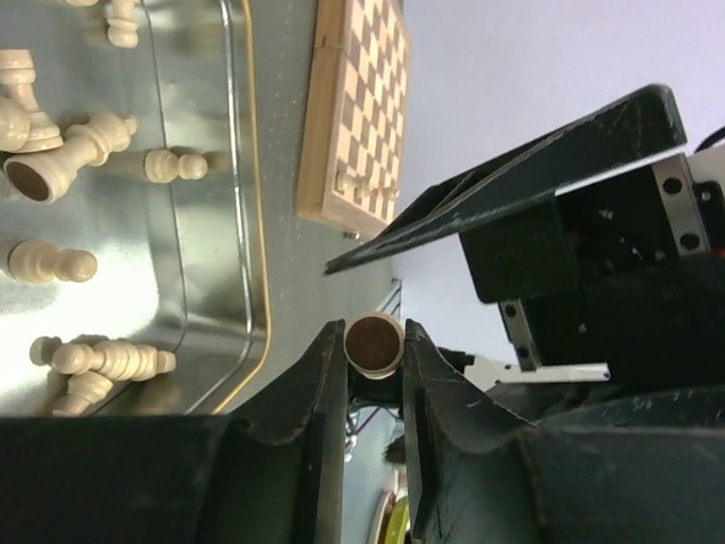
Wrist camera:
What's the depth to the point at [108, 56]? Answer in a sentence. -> The point at [108, 56] has a depth from the camera of 202 millimeters.
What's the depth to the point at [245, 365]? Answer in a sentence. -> The point at [245, 365] has a depth from the camera of 245 millimeters.
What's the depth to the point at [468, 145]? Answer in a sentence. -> The point at [468, 145] has a depth from the camera of 788 millimeters.
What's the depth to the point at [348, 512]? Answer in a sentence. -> The point at [348, 512] has a depth from the camera of 666 millimeters.
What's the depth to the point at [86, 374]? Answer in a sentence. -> The point at [86, 374] has a depth from the camera of 192 millimeters.
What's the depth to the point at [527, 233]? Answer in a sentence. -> The point at [527, 233] has a depth from the camera of 197 millimeters.
